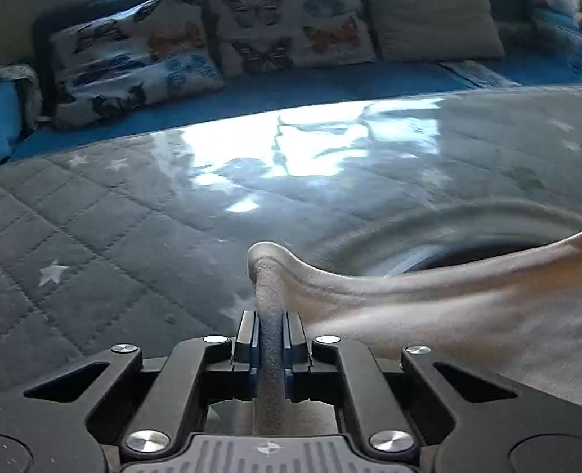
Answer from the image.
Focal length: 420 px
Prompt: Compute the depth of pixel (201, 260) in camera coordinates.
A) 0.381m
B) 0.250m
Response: B)

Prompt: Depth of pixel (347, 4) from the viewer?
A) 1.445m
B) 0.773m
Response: A)

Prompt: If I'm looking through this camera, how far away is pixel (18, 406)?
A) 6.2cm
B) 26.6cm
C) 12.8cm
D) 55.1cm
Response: A)

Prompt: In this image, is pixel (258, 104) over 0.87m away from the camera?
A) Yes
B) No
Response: A)

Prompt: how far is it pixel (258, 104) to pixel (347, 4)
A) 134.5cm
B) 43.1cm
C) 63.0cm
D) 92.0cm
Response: C)

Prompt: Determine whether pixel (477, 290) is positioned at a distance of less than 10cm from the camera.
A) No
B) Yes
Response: A)

